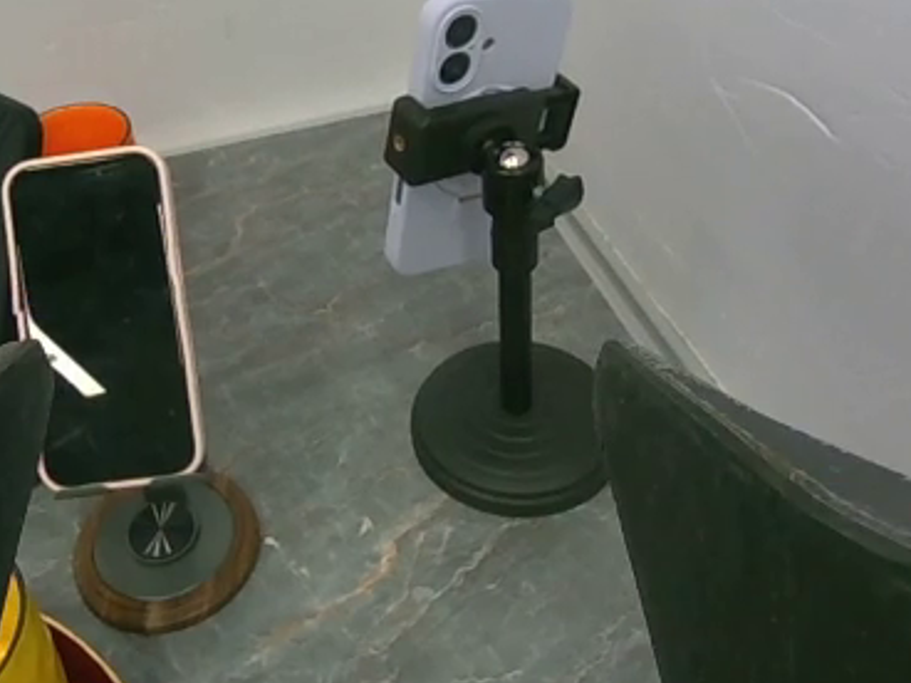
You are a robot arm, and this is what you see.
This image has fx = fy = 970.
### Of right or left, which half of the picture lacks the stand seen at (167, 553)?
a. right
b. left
a. right

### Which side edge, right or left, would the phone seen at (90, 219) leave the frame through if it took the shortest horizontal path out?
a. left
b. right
a. left

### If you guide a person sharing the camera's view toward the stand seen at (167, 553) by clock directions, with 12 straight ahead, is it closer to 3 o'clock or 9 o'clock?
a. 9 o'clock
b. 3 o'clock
a. 9 o'clock

